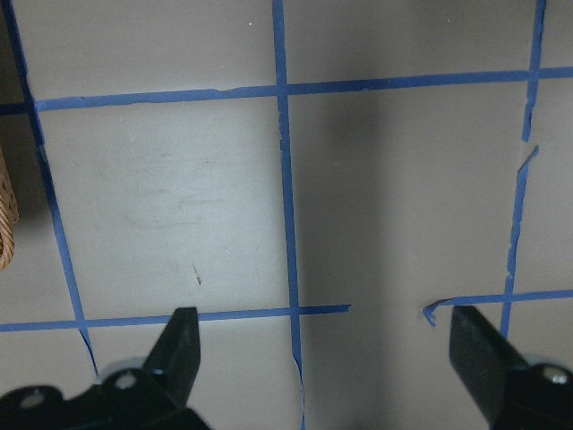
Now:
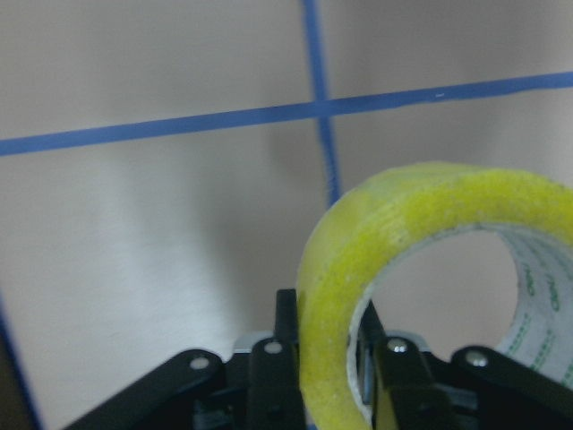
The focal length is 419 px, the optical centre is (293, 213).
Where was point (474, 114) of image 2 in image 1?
out of view
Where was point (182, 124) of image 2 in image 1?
out of view
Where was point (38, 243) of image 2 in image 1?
out of view
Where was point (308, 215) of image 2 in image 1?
out of view
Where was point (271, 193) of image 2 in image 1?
out of view
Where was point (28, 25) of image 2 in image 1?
out of view
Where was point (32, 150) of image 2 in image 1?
out of view
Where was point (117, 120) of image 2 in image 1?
out of view
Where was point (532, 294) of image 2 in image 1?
out of view
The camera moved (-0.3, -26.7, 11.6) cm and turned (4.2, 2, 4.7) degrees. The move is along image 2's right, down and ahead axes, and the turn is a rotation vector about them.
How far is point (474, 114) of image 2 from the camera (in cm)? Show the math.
In image 1: out of view, so can't triangulate
Estimated depth: about 24.2 cm
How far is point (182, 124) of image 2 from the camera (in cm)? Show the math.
In image 1: out of view, so can't triangulate
Estimated depth: about 23.4 cm
